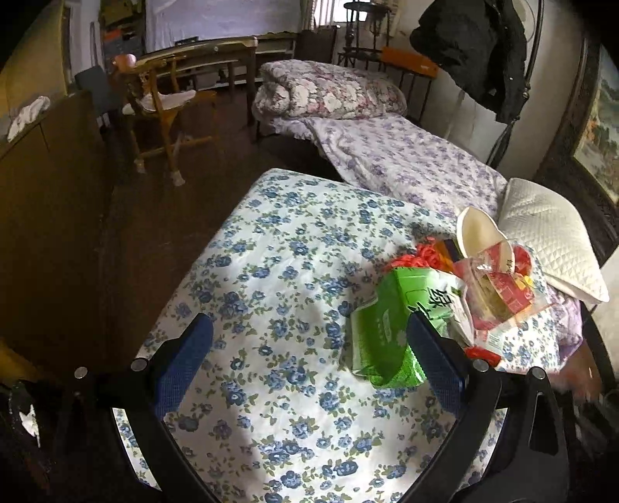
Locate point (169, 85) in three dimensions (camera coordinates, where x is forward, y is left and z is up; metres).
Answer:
(1.099, 0.938, 1.081)

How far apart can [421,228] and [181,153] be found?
156.1cm

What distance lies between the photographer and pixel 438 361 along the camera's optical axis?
0.074 metres

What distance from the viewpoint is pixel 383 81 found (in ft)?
3.662

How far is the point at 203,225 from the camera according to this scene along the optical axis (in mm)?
954

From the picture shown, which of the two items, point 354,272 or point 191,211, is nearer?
point 354,272

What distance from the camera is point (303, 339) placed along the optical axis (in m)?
0.188

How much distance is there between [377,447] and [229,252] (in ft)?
0.750

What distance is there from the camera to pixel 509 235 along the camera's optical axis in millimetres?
442

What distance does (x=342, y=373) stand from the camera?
0.560 feet

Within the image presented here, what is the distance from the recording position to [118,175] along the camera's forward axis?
1.167 metres

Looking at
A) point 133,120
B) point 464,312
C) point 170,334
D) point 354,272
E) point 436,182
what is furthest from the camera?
point 133,120

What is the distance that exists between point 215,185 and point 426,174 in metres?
0.987

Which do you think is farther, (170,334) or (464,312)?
(170,334)

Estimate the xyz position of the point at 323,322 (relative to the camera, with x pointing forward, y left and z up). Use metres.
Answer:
(0.200, -0.011, -0.065)

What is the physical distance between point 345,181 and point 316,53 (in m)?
2.524

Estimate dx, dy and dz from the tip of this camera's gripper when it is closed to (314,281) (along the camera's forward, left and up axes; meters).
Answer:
(0.096, -0.004, 0.003)

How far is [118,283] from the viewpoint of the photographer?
715 mm

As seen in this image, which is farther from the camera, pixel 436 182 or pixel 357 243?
pixel 436 182

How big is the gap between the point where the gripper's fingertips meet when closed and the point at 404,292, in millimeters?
71

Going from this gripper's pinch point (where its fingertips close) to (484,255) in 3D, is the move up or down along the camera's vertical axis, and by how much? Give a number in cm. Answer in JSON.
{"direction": "up", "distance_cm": 2.9}

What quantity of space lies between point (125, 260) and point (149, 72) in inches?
33.93

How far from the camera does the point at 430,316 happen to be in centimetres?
13.9

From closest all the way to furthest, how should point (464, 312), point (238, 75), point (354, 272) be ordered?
point (464, 312), point (354, 272), point (238, 75)

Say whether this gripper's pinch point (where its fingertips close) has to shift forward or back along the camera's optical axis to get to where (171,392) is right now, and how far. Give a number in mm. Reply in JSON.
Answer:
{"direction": "back", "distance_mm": 69}

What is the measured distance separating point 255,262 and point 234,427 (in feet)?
0.515

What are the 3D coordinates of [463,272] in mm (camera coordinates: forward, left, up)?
(163, -124, -20)
